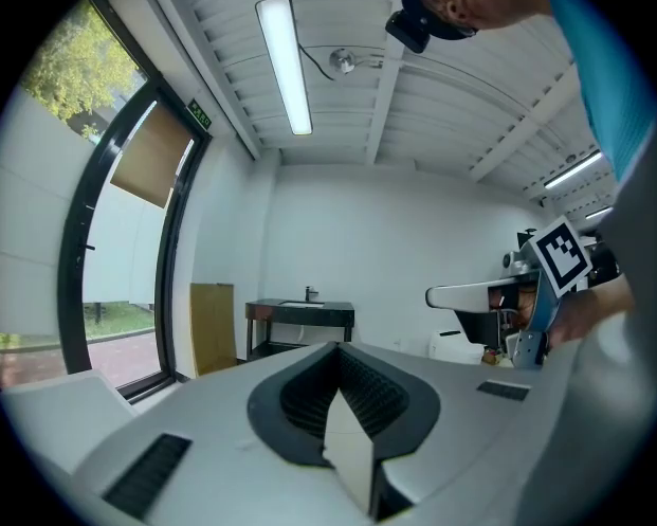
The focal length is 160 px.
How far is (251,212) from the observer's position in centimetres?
190.2

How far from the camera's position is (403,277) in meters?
1.877

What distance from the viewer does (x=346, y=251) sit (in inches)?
77.72

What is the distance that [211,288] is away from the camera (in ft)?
4.604

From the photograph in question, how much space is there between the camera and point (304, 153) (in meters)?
2.173

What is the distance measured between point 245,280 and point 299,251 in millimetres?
759

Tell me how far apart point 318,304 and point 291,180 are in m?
1.783

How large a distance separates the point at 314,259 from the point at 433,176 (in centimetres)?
222.8

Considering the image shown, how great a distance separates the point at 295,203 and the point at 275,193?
14.83 inches

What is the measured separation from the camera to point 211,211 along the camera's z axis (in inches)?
54.29

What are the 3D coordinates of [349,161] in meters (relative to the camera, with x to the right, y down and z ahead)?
(0.310, -1.533, 2.145)

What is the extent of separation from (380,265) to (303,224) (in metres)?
1.122

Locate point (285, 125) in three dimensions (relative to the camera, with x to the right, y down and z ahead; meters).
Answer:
(-0.575, -1.776, 1.645)

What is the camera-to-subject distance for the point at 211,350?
1.288 m

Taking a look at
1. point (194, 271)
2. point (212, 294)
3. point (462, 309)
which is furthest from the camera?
point (212, 294)

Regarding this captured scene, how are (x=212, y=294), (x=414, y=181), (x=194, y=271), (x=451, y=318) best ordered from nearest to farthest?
(x=194, y=271) → (x=212, y=294) → (x=451, y=318) → (x=414, y=181)

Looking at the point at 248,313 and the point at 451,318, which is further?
the point at 451,318

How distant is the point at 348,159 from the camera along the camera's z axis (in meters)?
2.152

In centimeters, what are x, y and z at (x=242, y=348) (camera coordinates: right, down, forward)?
(-105.4, 105.3, 170.3)

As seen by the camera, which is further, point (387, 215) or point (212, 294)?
point (387, 215)

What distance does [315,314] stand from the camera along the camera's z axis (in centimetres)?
138.9

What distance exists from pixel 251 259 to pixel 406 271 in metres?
1.927

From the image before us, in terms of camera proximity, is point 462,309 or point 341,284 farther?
point 341,284
